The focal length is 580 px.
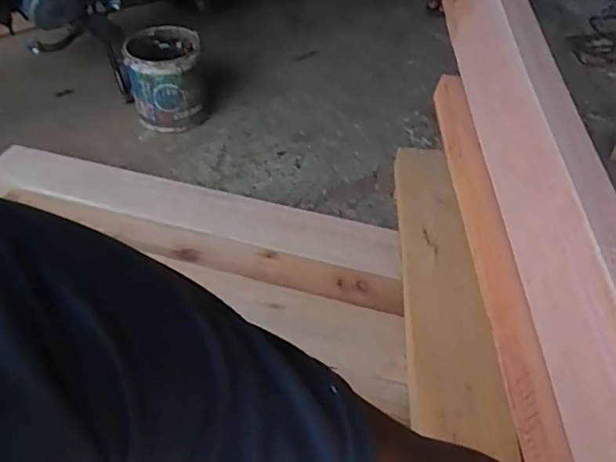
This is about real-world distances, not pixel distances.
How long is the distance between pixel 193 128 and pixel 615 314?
1075mm

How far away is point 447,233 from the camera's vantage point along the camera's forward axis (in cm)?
91.3

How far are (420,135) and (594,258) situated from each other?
0.922m

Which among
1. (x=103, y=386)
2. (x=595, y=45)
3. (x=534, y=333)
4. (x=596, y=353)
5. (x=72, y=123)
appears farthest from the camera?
(x=595, y=45)

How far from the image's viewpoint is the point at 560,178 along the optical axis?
67.6 cm

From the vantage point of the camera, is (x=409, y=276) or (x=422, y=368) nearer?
(x=422, y=368)

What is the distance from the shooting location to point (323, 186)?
1281mm

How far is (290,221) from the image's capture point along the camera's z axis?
1104 millimetres

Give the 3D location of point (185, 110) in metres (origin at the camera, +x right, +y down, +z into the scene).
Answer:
(-0.288, -0.283, 1.365)

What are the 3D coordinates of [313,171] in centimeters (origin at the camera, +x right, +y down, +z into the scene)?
(1.1, -13.2, 129.6)

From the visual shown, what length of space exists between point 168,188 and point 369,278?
44.3cm

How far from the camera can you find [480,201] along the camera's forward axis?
83.4 cm

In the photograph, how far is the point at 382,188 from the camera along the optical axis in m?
1.308

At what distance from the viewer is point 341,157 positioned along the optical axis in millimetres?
1405

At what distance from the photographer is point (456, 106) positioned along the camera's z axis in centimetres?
90.0

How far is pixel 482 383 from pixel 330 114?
942mm

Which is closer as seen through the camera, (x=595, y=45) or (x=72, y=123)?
(x=72, y=123)

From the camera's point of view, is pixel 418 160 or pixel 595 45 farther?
pixel 595 45

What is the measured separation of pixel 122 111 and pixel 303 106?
44.6cm

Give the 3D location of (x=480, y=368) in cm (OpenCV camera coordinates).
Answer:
(21.9, 17.5, 73.9)

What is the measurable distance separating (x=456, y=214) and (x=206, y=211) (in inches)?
18.73

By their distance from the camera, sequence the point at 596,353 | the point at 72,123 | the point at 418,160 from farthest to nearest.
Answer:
1. the point at 72,123
2. the point at 418,160
3. the point at 596,353

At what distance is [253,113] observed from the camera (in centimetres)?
144.8
